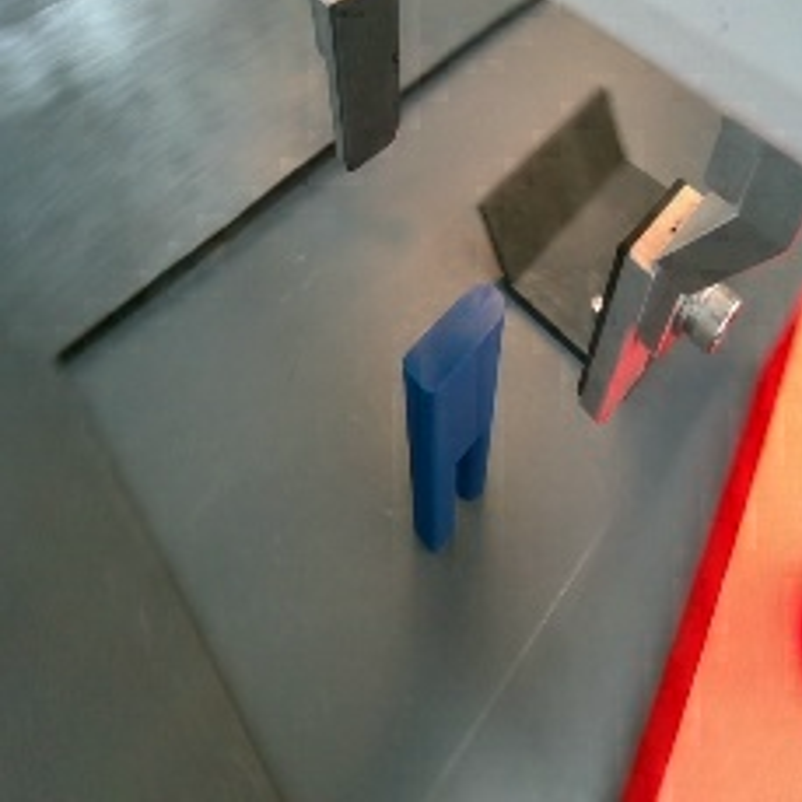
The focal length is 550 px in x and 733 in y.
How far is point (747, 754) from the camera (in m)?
0.170
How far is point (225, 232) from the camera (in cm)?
34.0
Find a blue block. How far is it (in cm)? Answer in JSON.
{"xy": [453, 369], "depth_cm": 17.5}
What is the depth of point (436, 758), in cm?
21.4
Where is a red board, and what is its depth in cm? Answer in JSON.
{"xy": [744, 709], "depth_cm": 17.5}
